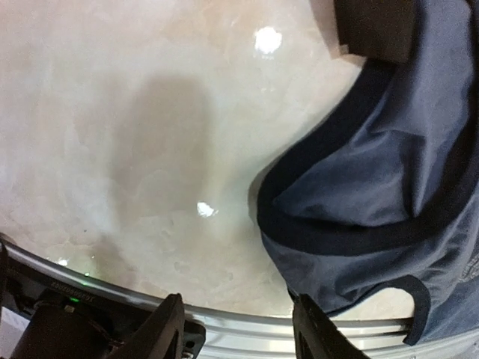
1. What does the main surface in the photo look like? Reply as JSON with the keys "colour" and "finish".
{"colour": "cream", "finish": "shiny"}
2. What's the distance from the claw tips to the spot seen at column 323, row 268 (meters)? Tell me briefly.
Around 0.060 metres, I'd say.
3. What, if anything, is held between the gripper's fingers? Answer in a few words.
Nothing; the fingers are apart
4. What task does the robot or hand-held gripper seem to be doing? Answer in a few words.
Probably handling or folding cloth
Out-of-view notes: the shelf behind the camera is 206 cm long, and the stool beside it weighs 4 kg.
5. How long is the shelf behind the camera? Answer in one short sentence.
The shelf behind the camera is 206 cm long.
